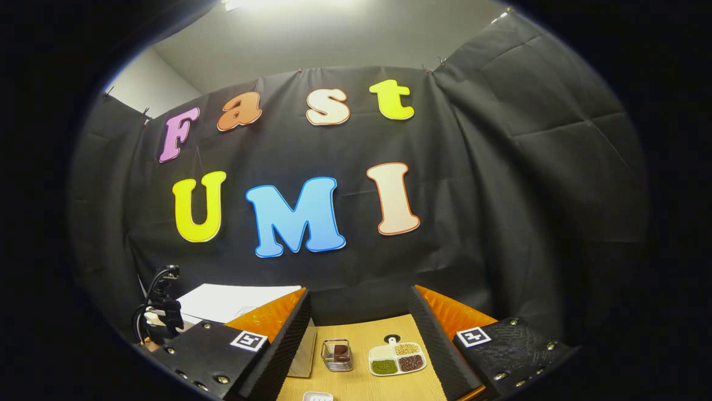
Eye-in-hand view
1. Is the point at [385, 301] out past 1.5 metres from the camera?
Nope.
2. Is the point at [311, 267] out past 2 metres from the camera?
Nope.
3. Is the point at [515, 261] out past 0.8 metres from the camera?
Nope.
4. Is the point at [283, 265] out past 0.4 metres from the camera?
Yep.
